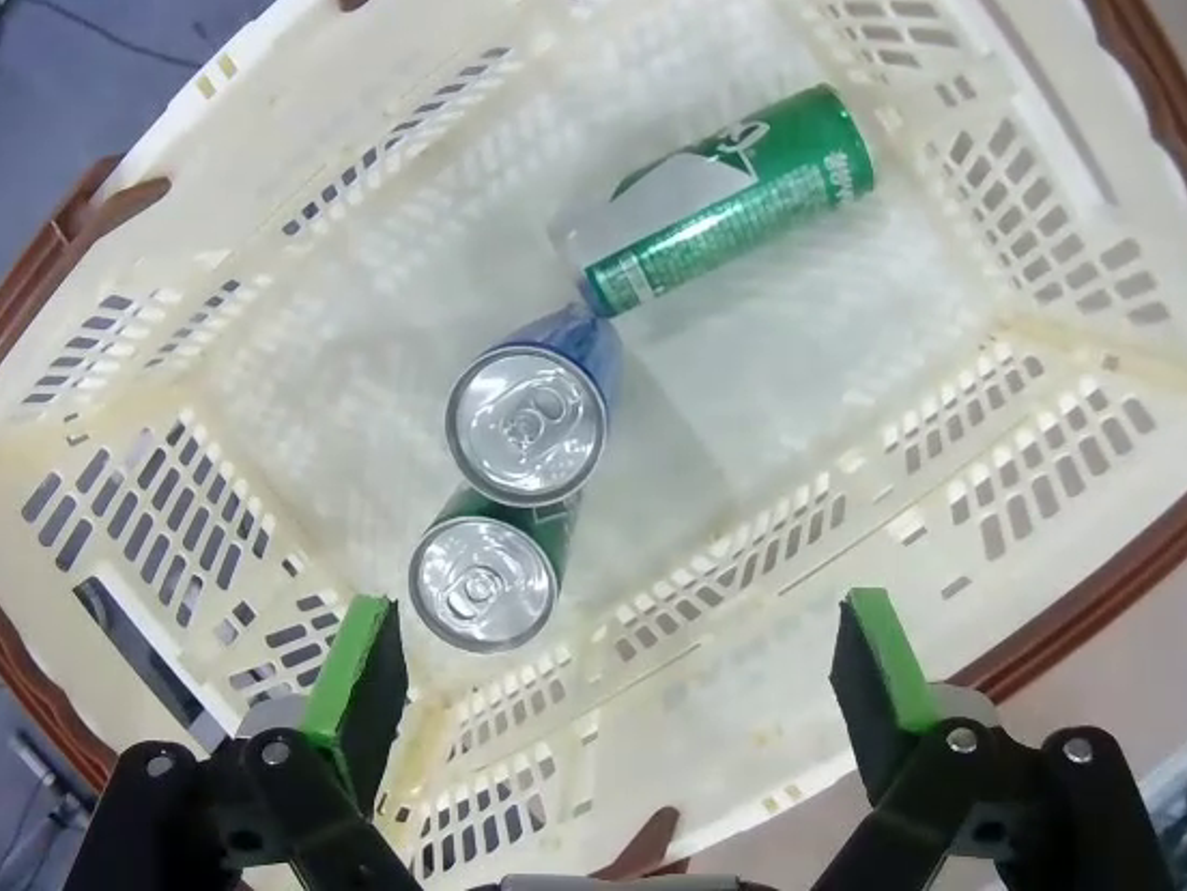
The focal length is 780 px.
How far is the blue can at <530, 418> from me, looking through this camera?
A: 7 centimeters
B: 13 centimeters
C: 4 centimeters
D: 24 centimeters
D
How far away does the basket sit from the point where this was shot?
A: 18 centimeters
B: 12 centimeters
A
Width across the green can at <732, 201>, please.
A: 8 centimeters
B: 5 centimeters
B
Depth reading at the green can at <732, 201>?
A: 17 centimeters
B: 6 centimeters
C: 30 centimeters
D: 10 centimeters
C
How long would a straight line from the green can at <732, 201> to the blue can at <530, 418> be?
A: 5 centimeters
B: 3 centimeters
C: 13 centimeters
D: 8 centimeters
C
